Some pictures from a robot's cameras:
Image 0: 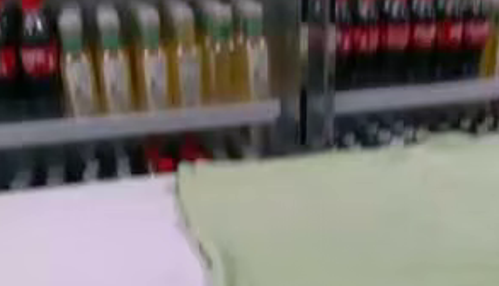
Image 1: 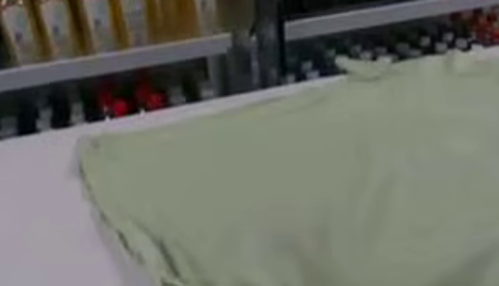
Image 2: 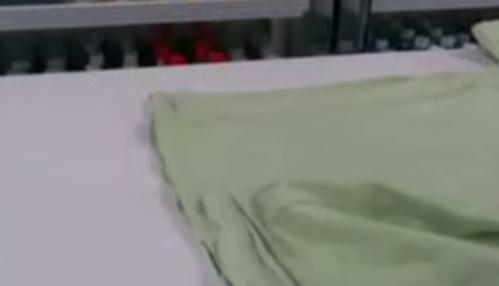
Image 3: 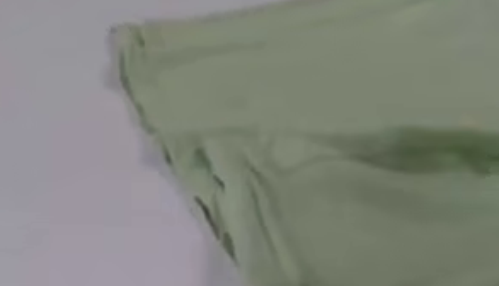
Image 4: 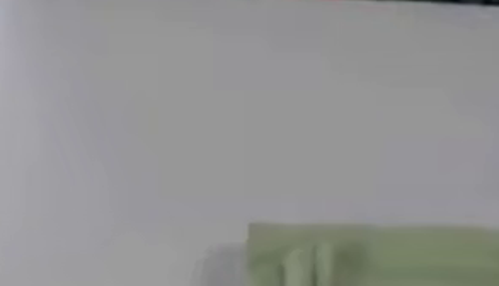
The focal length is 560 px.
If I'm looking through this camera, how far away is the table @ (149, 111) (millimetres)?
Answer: 420 mm
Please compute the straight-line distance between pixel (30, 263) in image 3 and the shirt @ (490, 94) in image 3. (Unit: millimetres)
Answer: 293 mm
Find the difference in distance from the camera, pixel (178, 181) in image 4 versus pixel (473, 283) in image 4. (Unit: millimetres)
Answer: 78 mm
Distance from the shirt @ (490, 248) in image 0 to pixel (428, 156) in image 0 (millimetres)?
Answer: 176 mm
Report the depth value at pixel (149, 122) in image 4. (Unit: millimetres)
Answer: 409 mm
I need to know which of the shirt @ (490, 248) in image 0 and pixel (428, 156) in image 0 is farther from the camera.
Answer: Pixel (428, 156) in image 0
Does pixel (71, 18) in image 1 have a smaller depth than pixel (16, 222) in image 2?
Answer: No
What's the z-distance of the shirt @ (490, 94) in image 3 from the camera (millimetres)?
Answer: 364 mm
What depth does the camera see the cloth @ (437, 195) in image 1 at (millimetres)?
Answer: 458 mm
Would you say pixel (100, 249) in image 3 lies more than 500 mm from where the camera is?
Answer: No
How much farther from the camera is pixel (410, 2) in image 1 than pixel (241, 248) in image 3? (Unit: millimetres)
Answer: 1056 mm
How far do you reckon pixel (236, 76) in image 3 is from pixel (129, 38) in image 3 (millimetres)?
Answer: 93 mm
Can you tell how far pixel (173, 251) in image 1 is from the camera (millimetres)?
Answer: 416 mm
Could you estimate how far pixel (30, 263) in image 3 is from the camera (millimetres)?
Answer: 278 mm
